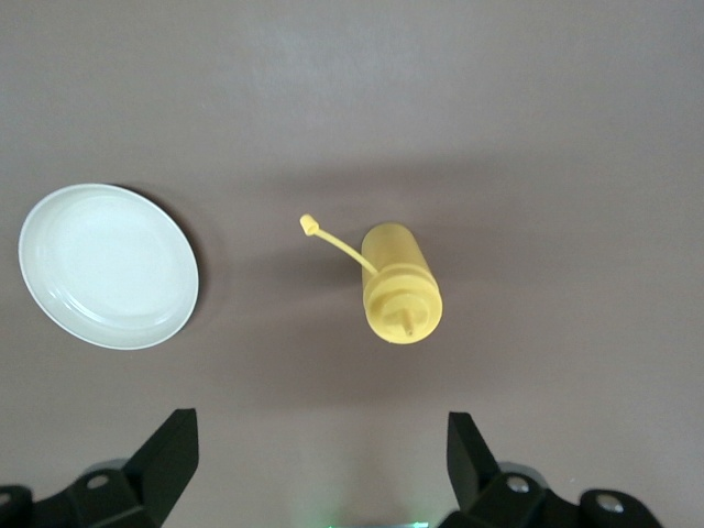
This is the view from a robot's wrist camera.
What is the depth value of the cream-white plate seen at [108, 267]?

49.7cm

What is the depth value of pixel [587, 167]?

46.2cm

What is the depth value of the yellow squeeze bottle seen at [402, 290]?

33.2cm

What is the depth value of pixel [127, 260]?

49.4cm

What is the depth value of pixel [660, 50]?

42.2cm

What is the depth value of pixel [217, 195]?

47.2cm

